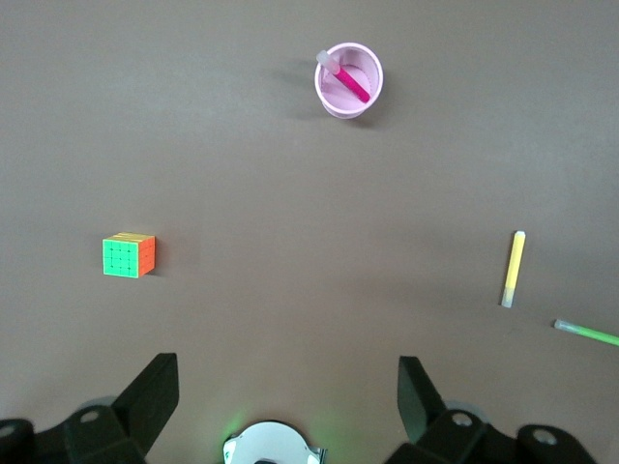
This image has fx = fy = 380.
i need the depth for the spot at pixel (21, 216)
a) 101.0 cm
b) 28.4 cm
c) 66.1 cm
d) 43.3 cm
c) 66.1 cm
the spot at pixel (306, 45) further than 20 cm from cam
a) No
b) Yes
b) Yes
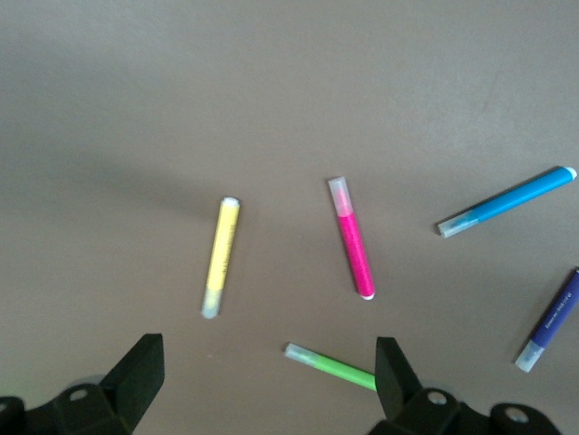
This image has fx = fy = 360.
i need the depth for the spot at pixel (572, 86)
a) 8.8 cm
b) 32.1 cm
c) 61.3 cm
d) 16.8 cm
b) 32.1 cm
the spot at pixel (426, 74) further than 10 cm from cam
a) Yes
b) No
a) Yes
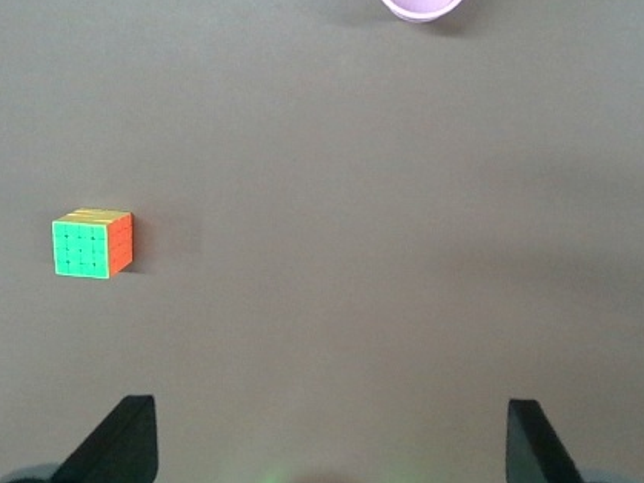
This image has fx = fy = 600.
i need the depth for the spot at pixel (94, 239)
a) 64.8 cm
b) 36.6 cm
a) 64.8 cm
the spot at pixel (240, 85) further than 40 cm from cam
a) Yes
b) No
a) Yes
